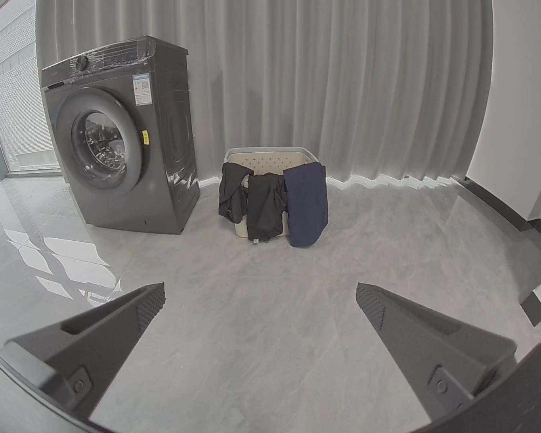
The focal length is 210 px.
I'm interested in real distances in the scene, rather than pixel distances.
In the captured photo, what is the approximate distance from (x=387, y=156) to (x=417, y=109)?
39.4 cm

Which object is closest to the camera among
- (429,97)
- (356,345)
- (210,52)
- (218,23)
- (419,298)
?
(356,345)

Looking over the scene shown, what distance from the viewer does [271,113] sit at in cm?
111.6

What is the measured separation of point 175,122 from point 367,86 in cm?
109.5

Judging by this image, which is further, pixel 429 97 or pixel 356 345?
pixel 429 97

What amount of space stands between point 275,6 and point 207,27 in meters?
0.40

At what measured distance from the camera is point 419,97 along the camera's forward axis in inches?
41.81

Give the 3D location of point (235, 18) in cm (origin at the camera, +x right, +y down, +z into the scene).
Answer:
(-17.7, -106.4, 79.7)

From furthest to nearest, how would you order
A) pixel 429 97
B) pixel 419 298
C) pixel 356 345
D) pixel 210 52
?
pixel 429 97, pixel 210 52, pixel 419 298, pixel 356 345

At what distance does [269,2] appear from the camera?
0.72 m

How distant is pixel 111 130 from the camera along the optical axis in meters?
0.68

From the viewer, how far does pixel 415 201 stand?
49.65 inches

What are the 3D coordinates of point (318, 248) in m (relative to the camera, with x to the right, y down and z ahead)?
(0.212, 0.145, 0.918)

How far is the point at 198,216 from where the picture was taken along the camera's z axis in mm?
1071

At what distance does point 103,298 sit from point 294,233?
0.80 m

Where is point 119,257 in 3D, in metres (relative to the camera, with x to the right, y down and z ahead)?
(-0.664, 0.206, 0.791)

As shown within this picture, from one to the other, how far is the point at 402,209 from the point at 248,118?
1.12m

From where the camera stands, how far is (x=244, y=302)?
696 mm

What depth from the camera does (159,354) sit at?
20.36 inches

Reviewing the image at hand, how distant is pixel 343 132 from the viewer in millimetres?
1231

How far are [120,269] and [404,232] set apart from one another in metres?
1.36

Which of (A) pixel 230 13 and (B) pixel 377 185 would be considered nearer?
(A) pixel 230 13

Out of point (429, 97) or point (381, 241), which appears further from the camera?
point (429, 97)
